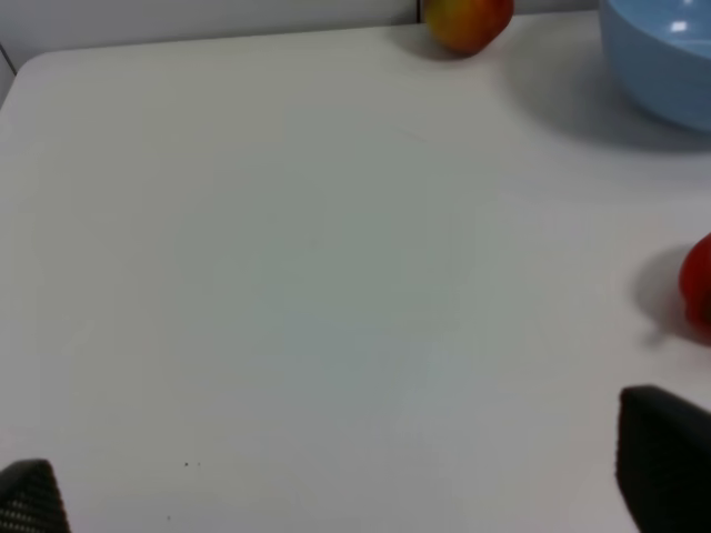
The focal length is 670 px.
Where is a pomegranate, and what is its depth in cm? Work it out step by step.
Pixel: (467, 21)
Endpoints: (428, 28), (504, 28)
Size in the image = 504 - 428 = 76 px
Physical size ≈ 6.3 cm
Depth = focal length * physical size / size in the image = 670 * 6.3 / 76 = 55.5 cm
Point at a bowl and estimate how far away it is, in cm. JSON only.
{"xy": [662, 62], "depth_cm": 45.3}
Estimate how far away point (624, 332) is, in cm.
39.5
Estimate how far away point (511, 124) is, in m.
0.525
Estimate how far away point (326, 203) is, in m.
0.479
